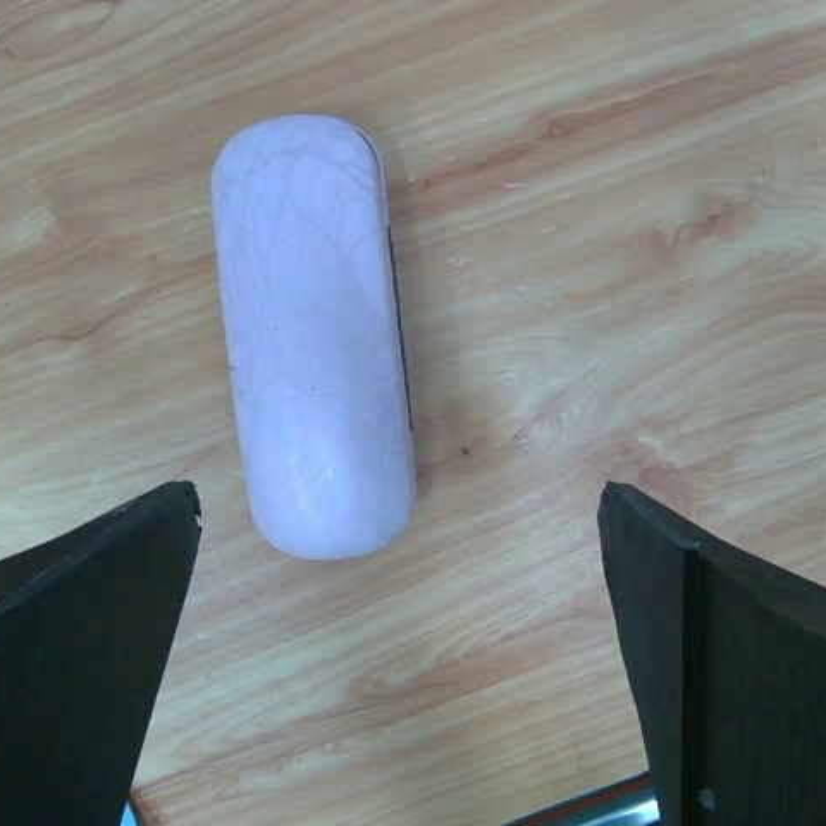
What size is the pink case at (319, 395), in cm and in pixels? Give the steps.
True span: about 15.6 cm
Edge pixels: (288, 115), (337, 556)
Apparent span = sqrt((337 - 288)^2 + (556 - 115)^2) = 444 px
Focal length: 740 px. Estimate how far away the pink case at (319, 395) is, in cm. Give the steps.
Distance = focal length * true span / apparent span = 740 * 15.6 / 444 = 26.0 cm
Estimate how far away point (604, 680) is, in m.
0.300
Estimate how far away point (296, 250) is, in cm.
25.3
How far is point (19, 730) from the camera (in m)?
0.086
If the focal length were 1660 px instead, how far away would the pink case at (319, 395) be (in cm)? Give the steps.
Distance = focal length * true span / apparent span = 1660 * 15.6 / 444 = 58.3 cm
